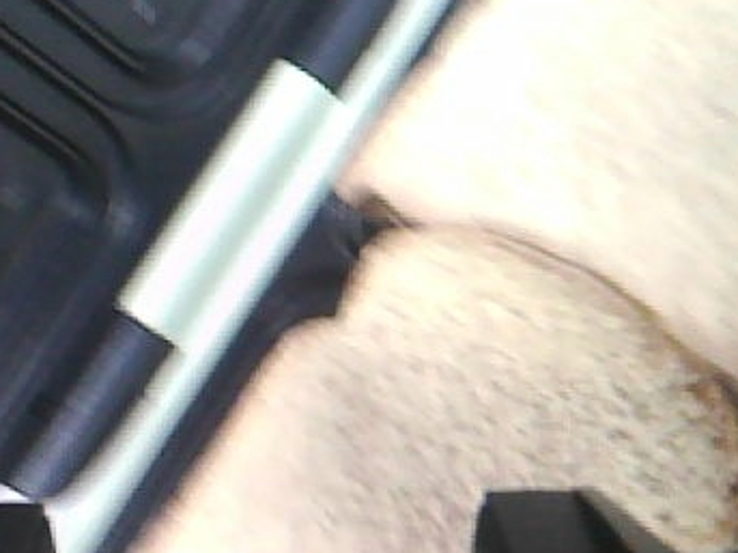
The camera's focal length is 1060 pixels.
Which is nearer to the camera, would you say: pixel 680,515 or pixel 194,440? pixel 680,515
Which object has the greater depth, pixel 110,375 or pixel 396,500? pixel 110,375
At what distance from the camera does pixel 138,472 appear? roughly 0.249 metres
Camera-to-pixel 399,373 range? roughly 0.195 metres
